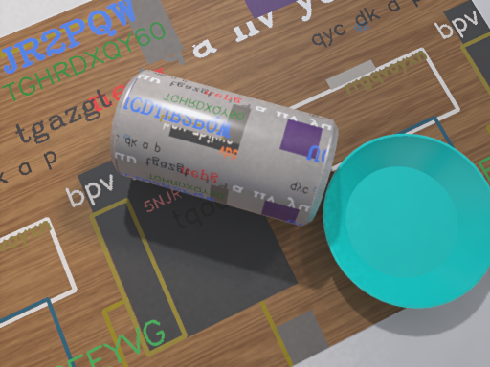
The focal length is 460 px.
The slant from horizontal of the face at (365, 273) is 45°.
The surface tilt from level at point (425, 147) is 47°.
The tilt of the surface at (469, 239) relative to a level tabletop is 45°.
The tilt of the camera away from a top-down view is 12°.
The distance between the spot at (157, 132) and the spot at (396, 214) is 163 millimetres.
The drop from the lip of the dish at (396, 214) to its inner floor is 17 millimetres.
